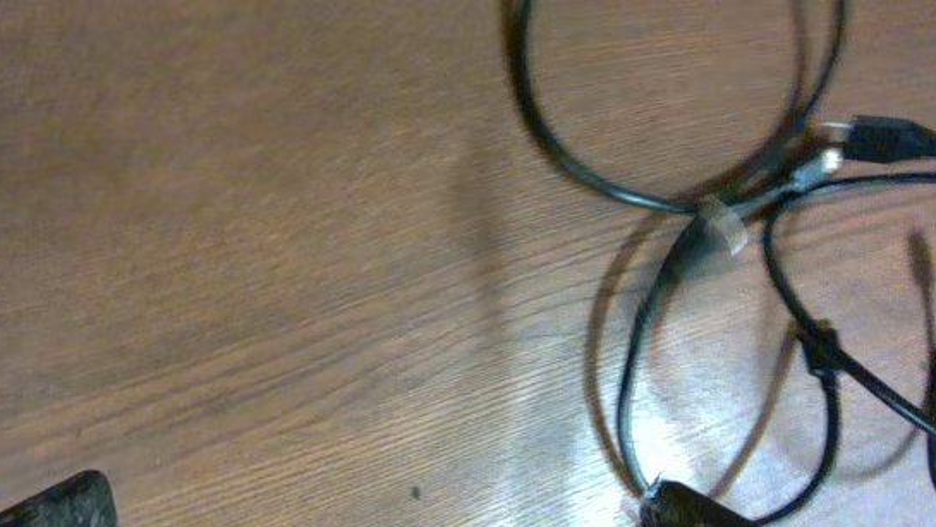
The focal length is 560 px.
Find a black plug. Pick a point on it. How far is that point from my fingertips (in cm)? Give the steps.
Where the fingertips would meet: at (388, 507), depth ≈ 9.5 cm
Black plug: at (885, 139), depth ≈ 28.4 cm
Ahead = object depth - fingertip depth = 28.4 - 9.5 = 18.9 cm
Right of the fingertips ≈ 25.4 cm
Down from the fingertips ≈ -12.1 cm
Total distance = √(ahead² + right² + down²) = √(18.9² + 25.4² + (-12.1)²) = 33.9 cm
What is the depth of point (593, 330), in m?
0.240
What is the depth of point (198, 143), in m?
0.191
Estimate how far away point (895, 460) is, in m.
0.300
